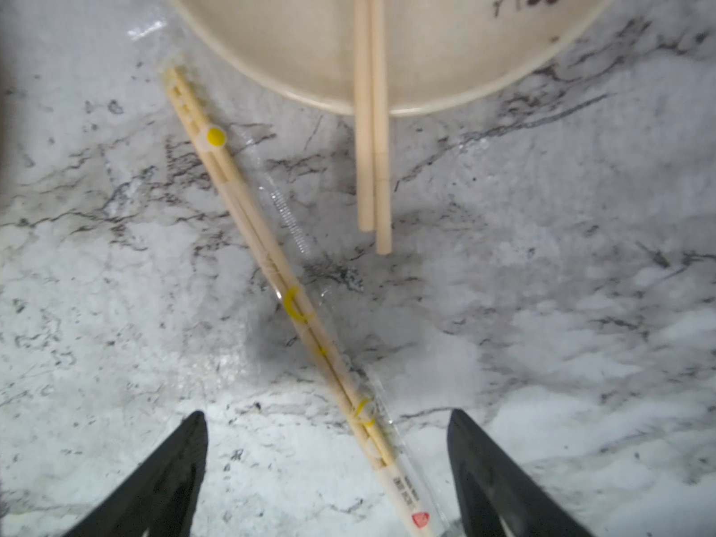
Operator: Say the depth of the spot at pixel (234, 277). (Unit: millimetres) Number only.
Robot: 111
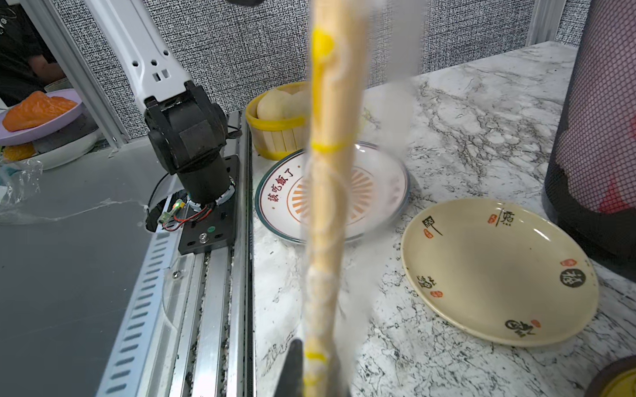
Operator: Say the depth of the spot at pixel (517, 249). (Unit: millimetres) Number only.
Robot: 292
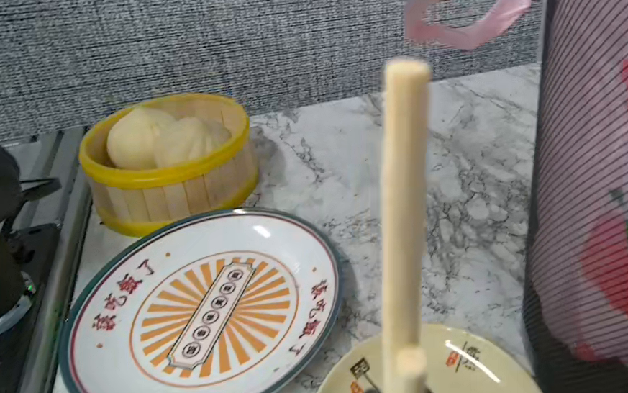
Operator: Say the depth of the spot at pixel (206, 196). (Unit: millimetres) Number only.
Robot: 499
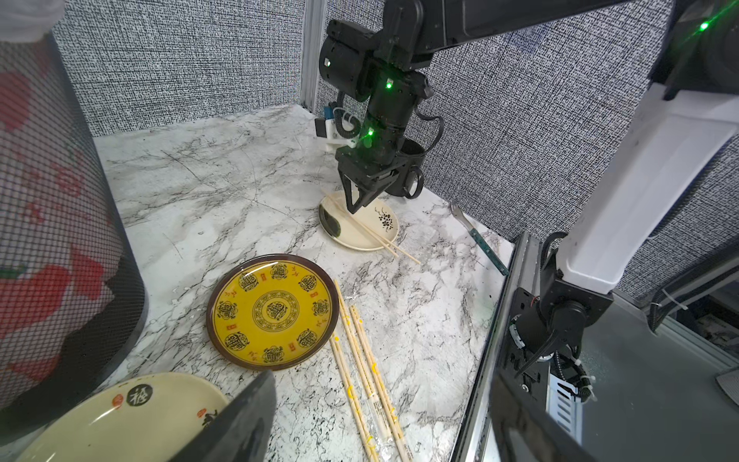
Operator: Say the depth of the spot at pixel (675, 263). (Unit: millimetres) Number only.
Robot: 510
